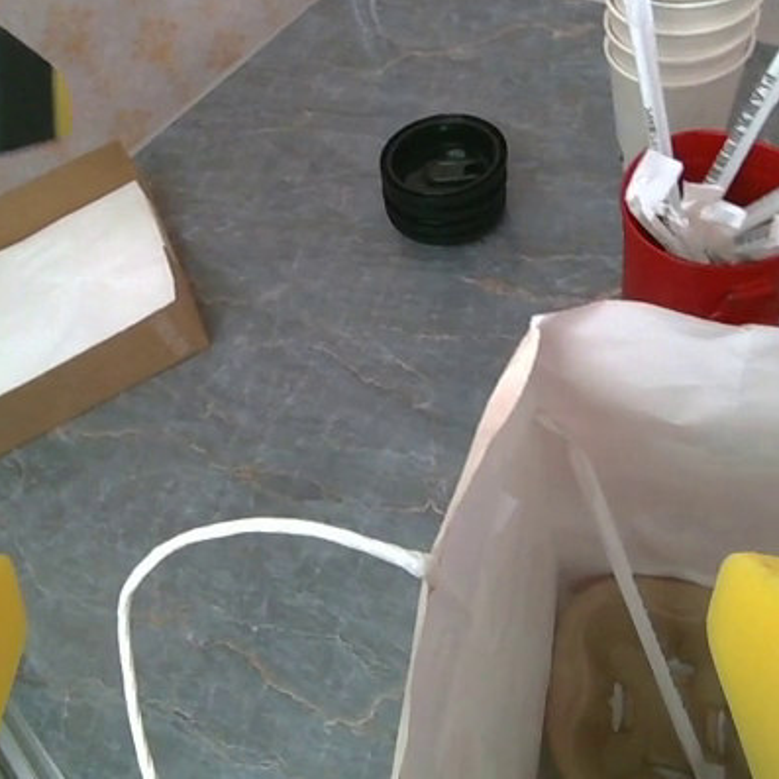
(1) Suppose a robot must pull the open paper bag seen at (x=670, y=428), not push it, so it ends up further off-centre in the image. Which side of the open paper bag seen at (x=670, y=428) should the gripper hold, right or left?
Solution: right
(2) Which way, left or right, should a helper shove the takeout coffee seen at (x=621, y=701), as seen by the camera, so the gap between it and the gripper shrinks?
Solution: left
